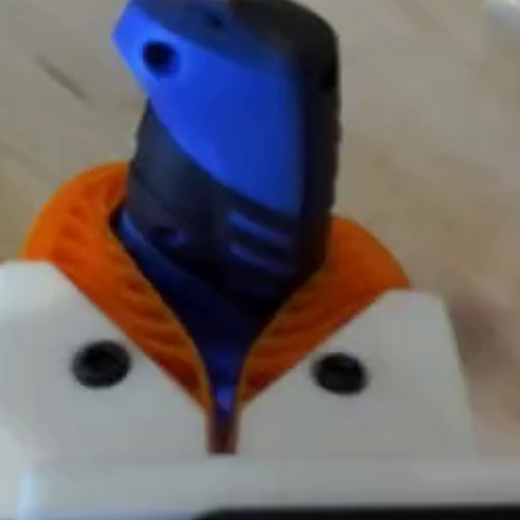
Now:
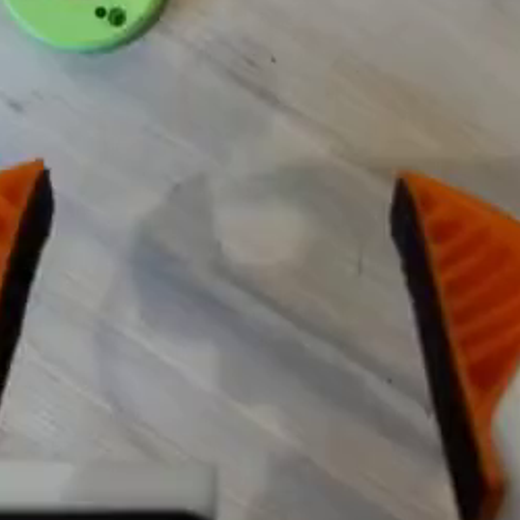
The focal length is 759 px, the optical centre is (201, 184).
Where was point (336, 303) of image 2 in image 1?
out of view
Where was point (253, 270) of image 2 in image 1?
out of view
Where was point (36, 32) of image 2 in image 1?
out of view
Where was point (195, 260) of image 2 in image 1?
out of view
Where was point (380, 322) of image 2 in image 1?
out of view
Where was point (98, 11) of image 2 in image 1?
out of view
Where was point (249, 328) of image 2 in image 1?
out of view
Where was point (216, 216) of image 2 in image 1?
out of view
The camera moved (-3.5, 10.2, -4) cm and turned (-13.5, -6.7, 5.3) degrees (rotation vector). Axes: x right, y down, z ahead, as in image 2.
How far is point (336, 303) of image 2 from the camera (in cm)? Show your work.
Match in image 1: out of view, so can't triangulate
Depth: about 40.3 cm
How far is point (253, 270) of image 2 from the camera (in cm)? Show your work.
Match in image 1: out of view, so can't triangulate
Depth: about 40.5 cm
